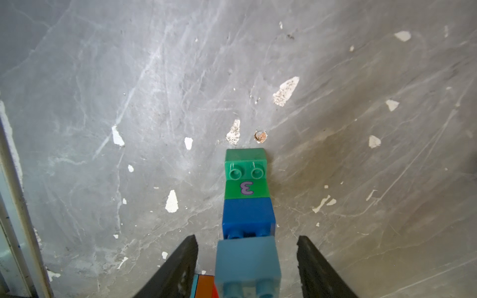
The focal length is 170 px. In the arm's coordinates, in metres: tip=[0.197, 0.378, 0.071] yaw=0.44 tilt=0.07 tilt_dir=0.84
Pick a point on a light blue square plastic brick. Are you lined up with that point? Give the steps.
Light blue square plastic brick: pixel (246, 260)
Where the gripper would land: (244, 245)
Offset right in the image ≈ 0.000 m
Offset up in the image ≈ 0.001 m
Image right, in the arm's axes = (cos(yaw), sin(yaw)) = (cos(0.44), sin(0.44)) = (0.905, 0.426)
Image up, in the arm's axes = (-sin(yaw), cos(yaw)) = (-0.426, 0.905)
Move = offset right × image right + offset up × image up = 0.000 × (0.905, 0.426) + 0.001 × (-0.426, 0.905) = (0.000, 0.001) m
Target = tip + move = (0.197, 0.378) + (0.000, 0.001) = (0.197, 0.379) m
Distance to move = √(0.000² + 0.001²) = 0.001 m
Lined up (within 0.02 m)? 0.001 < 0.02, so yes
